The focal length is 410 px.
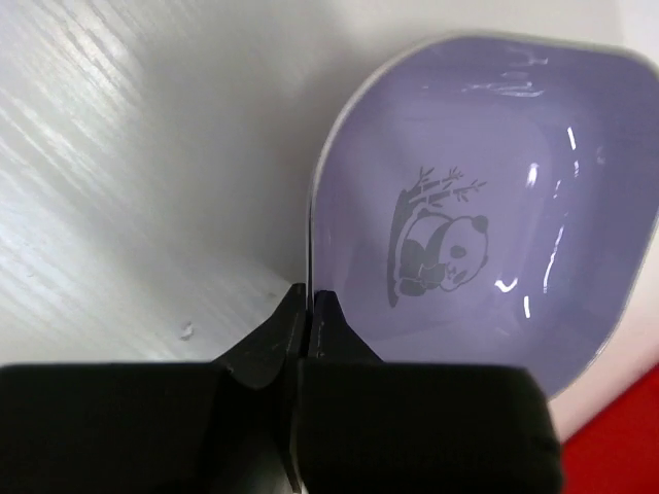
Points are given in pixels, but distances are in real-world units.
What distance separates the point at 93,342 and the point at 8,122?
73 millimetres

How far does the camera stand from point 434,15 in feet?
0.433

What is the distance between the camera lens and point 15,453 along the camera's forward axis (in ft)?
0.099

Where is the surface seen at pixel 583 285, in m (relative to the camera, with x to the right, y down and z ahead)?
(0.113, 0.016, 0.179)

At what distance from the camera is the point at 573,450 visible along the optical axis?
0.870 ft

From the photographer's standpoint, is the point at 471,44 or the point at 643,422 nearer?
the point at 471,44

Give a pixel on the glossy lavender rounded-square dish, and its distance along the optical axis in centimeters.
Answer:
[484, 206], 16.5 centimeters

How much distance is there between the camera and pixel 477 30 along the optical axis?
129mm

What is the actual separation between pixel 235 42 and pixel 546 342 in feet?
0.581

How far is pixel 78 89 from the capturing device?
11.1cm

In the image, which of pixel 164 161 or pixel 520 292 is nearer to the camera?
pixel 164 161

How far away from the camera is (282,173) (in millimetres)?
137

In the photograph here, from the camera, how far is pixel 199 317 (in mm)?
148

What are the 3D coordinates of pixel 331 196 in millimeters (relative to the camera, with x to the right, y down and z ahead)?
(1, -19, 142)

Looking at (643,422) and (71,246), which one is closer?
(71,246)

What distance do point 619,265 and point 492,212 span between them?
0.190 ft

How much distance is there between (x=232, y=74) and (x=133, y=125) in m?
0.033

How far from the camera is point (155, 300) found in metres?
0.140
